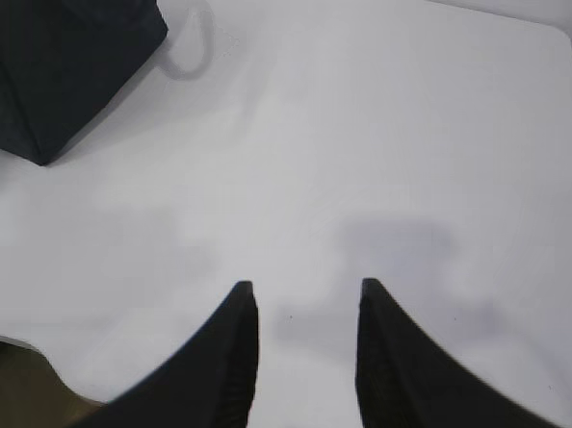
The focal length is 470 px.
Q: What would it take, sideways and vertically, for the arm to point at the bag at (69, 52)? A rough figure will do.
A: 191 mm to the left; 31 mm up
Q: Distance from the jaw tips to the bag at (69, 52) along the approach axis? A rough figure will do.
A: 325 mm
